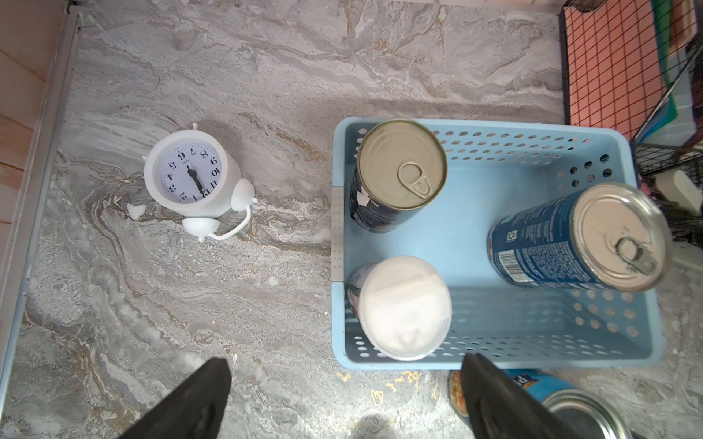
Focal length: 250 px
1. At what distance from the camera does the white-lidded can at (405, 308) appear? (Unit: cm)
16.8 centimeters.
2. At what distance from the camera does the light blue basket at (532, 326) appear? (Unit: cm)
29.1 centimeters.
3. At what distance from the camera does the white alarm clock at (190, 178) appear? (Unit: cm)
27.1 centimeters.
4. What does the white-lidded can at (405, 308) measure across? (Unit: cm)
6.5 centimeters.
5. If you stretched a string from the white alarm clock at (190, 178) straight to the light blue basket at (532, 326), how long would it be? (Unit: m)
0.424 meters.
